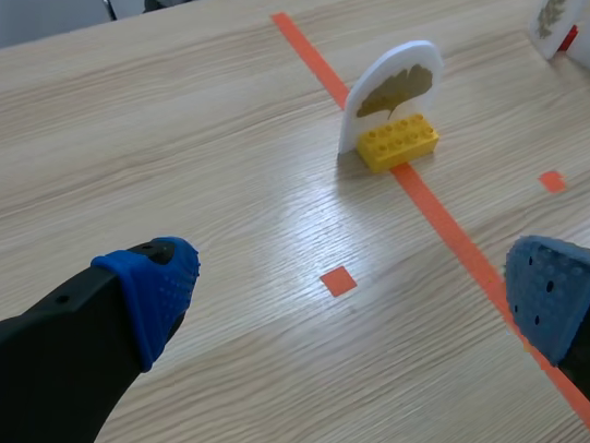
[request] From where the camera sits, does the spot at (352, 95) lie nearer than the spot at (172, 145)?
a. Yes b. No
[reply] a
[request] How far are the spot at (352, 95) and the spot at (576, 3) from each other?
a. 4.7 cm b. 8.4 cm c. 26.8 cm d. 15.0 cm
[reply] c
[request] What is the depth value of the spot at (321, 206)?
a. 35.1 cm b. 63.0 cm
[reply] a
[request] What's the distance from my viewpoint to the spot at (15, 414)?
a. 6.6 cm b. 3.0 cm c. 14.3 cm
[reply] a
